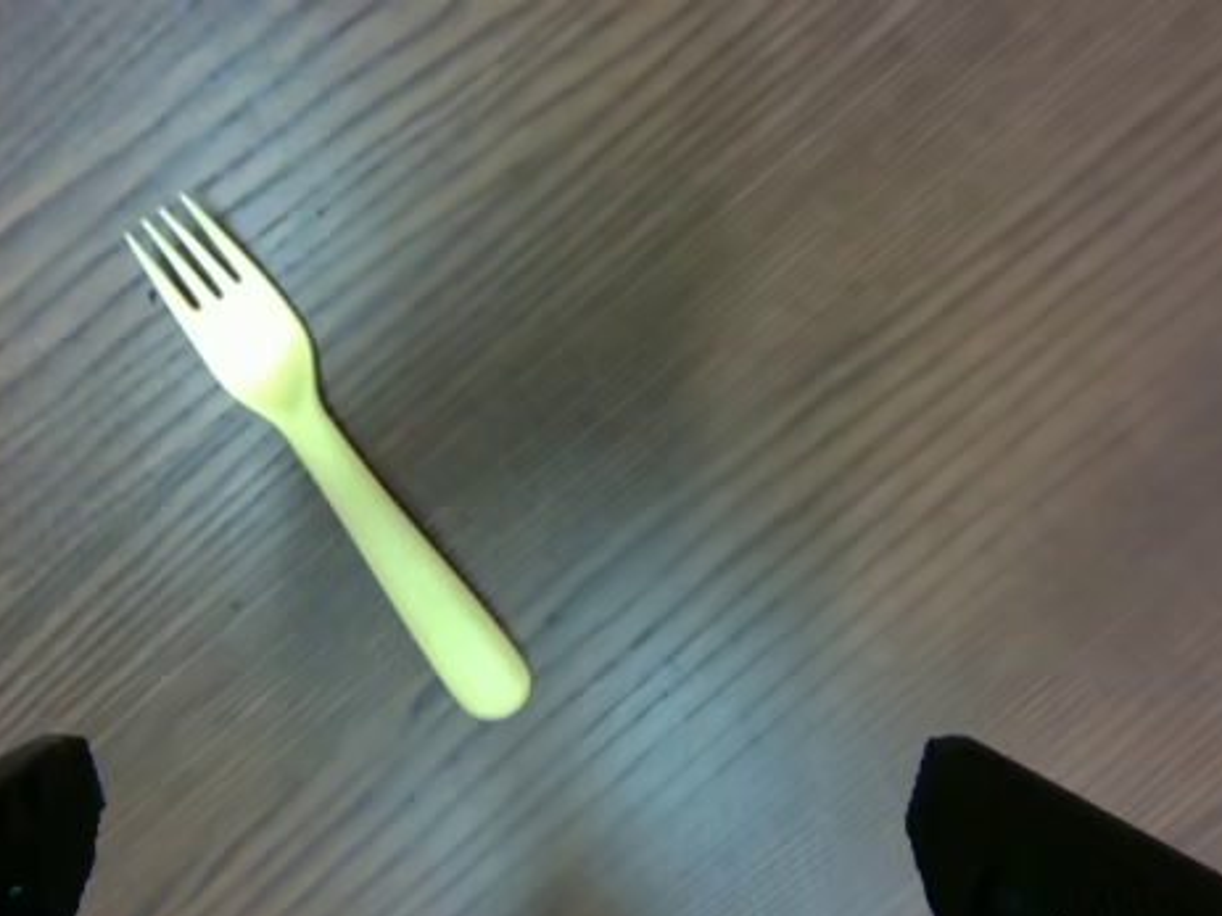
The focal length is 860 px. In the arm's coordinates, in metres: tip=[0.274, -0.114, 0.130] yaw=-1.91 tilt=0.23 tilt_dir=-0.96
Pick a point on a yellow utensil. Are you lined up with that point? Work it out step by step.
Yellow utensil: at (238, 318)
Spot straight below the gripper: (422, 478)
Error right in the image ≈ -0.045 m
Error up in the image ≈ 0.043 m
Image right, in the arm's axes = (cos(yaw), sin(yaw)) = (cos(-1.91), sin(-1.91)) = (-0.333, -0.943)
Image up, in the arm's axes = (-sin(yaw), cos(yaw)) = (0.943, -0.333)
Move = error right × image right + error up × image up = -0.045 × (-0.333, -0.943) + 0.043 × (0.943, -0.333) = (0.056, 0.028) m
Target = tip + move = (0.274, -0.114) + (0.056, 0.028) = (0.330, -0.086) m
Distance to move = √(0.056² + 0.028²) = 0.063 m
Lined up (within 0.02 m)? 0.063 ≥ 0.02, so no
